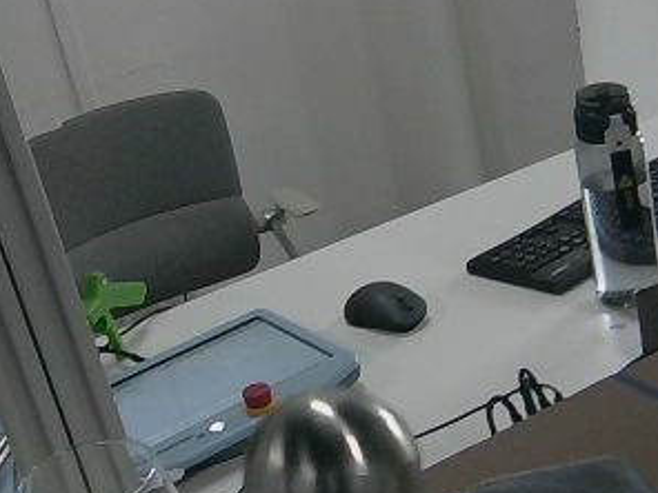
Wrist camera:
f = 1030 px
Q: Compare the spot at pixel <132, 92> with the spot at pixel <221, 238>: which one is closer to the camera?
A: the spot at pixel <221, 238>
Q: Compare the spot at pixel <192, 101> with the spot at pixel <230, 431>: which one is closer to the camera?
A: the spot at pixel <230, 431>
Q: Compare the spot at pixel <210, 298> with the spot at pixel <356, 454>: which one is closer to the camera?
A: the spot at pixel <356, 454>
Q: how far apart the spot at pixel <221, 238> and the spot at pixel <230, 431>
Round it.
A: about 4 ft
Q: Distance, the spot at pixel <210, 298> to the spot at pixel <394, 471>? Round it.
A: about 4 ft
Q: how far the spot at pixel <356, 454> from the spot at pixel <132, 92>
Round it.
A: about 8 ft
